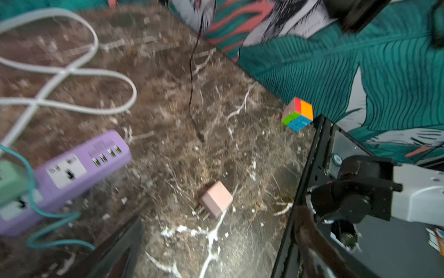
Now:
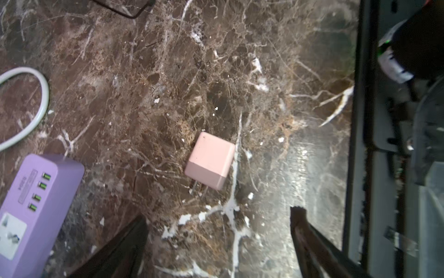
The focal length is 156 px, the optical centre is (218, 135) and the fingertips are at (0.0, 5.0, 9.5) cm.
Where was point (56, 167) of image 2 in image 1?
[128, 149]
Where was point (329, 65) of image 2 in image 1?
[285, 186]
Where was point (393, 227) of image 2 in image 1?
out of view
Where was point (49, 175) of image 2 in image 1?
[120, 150]
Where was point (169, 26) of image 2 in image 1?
[219, 117]
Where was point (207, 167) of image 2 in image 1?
[216, 201]
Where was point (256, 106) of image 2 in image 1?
[246, 185]
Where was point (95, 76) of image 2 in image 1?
[167, 112]
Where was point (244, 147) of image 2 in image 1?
[233, 203]
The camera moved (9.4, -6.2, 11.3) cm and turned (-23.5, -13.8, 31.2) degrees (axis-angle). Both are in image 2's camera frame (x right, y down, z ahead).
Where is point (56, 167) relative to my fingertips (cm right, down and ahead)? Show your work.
Match in image 1: (128, 149)
Lens distortion: small
Corrected for the turn = (128, 149) rotated by (23.5, 13.8, -31.2) degrees = (173, 120)
Shift in x = 173 − 56 = 117 px
Pixels from centre = 173 − 218 = -45 px
Depth = (focal length × move right − pixels from centre × move ahead) / shift = (156 × 9.4 − (-45) × 11.3) / 117 = (1466.4 − (-508.5)) / 117 = 1974.9 / 117 = 16.9 cm
Right of the camera ≈ -17.6 cm
Down from the camera ≈ 3.3 cm
From the fingertips = (right, down, depth) − fingertips = (-17.6, 3.3, 16.9) − (0.0, 5.0, 9.5) = (-17.6, -1.7, 7.4) cm
If I closed now, would that point be between the fingertips? no
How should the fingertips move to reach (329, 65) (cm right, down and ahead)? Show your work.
Match in image 1: (285, 186)
Lens distortion: small
Corrected for the turn = (285, 186) rotated by (23.5, 13.8, -31.2) degrees = (337, 66)
Shift in x = 337 − 329 = 8 px, too small to triangulate
Depth by eye ≈ 18.5 cm
Right of the camera ≈ 13.3 cm
Down from the camera ≈ -7.7 cm
From the fingertips = (right, down, depth) − fingertips = (13.3, -7.7, 18.5) − (0.0, 5.0, 9.5) = (13.3, -12.7, 9.0) cm
If I closed now, would that point be between the fingertips? no
